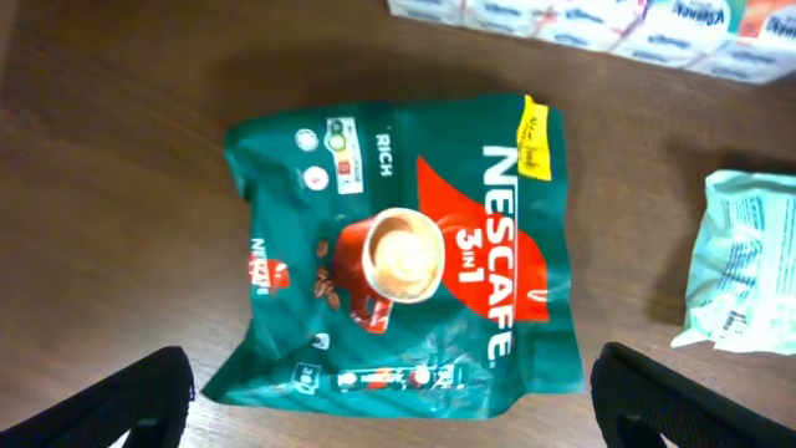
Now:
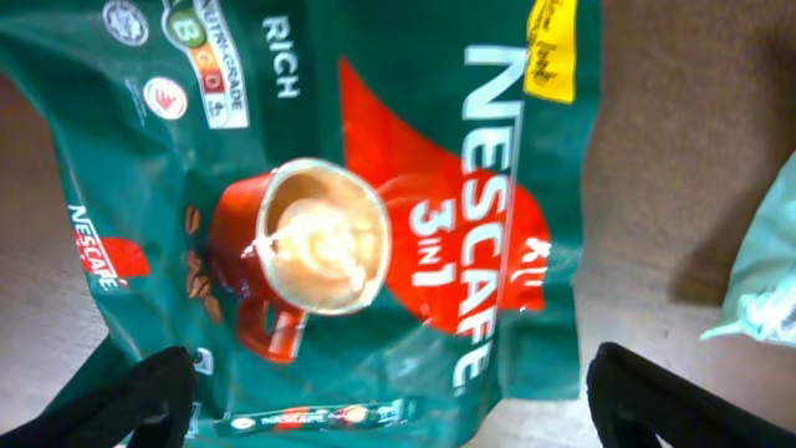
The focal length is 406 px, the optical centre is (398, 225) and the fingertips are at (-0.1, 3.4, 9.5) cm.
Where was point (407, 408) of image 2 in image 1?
[457, 374]
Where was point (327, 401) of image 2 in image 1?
[405, 363]
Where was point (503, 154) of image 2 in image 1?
[508, 205]
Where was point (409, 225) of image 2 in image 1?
[455, 243]
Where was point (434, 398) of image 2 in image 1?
[475, 367]
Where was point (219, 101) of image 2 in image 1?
[347, 178]
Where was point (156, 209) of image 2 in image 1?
[301, 243]
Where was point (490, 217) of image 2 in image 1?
[504, 242]
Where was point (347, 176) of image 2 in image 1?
[420, 216]
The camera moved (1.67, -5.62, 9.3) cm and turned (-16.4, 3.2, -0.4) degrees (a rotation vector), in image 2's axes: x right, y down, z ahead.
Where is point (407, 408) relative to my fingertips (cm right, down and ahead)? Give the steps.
Same point in image 1: (457, 374)
Lens distortion: small
With the camera's turn undone = (457, 374) rotated by (16.4, -3.2, 0.4) degrees = (430, 251)
Shift in y = 251 - 408 = -157 px
Pixels from centre = 251 - 225 = 26 px
Depth = (focal length * move down - pixels from centre * move ahead) / shift = (406 * (-5.62) - 26 * 9.3) / (-157) = (-2281.72 - 241.8) / (-157) = -2523.52 / (-157) = 16.1 cm
Right of the camera = (x - centre x) * depth / focal length = (407 - 398) * 16.1 / 406 = 0.4 cm
Down from the camera = (y - centre y) * depth / focal length = (408 - 225) * 16.1 / 406 = 7.3 cm
From the fingertips = (right, down, depth) - fingertips = (0.4, 7.3, 16.1) - (-0.1, 3.4, 9.5) = (0.5, 3.9, 6.6) cm
If I closed now, would that point be between the fingertips? no
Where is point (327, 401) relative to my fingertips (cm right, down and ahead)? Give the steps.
Same point in image 1: (405, 363)
Lens distortion: small
With the camera's turn undone = (405, 363) rotated by (16.4, -3.2, 0.4) degrees = (382, 242)
Shift in y = 242 - 401 = -159 px
Pixels from centre = 242 - 225 = 17 px
Depth = (focal length * move down - pixels from centre * move ahead) / shift = (406 * (-5.62) - 17 * 9.3) / (-159) = (-2281.72 - 158.1) / (-159) = -2439.82 / (-159) = 15.3 cm
Right of the camera = (x - centre x) * depth / focal length = (327 - 398) * 15.3 / 406 = -2.7 cm
Down from the camera = (y - centre y) * depth / focal length = (401 - 225) * 15.3 / 406 = 6.6 cm
From the fingertips = (right, down, depth) - fingertips = (-2.7, 6.6, 15.3) - (-0.1, 3.4, 9.5) = (-2.6, 3.2, 5.8) cm
If I closed now, would that point be between the fingertips? no
